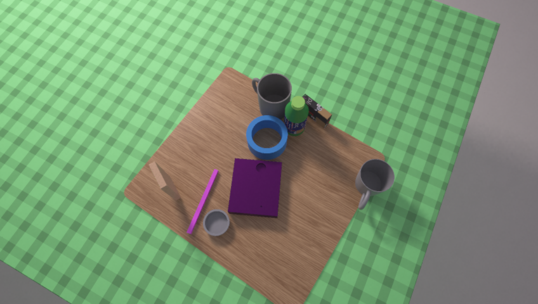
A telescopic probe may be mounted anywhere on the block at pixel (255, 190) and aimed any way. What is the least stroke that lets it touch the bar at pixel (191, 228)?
4.0 centimetres
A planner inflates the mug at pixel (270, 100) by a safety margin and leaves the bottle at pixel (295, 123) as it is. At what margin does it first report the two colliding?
0.7 centimetres
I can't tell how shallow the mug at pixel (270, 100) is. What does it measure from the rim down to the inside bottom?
9.4 centimetres
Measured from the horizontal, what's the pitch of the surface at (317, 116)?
89°
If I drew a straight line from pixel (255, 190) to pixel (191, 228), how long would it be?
17.2 centimetres
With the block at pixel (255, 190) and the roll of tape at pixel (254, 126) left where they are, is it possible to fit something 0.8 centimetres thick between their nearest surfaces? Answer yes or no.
yes
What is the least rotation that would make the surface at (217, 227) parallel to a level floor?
0°
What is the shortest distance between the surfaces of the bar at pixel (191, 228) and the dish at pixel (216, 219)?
1.7 centimetres
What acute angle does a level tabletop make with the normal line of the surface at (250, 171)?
90°
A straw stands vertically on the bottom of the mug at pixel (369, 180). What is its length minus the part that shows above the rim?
7.1 centimetres
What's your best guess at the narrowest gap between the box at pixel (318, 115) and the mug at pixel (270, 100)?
2.5 centimetres
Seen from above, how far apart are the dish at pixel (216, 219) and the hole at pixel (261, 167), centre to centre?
16.5 centimetres
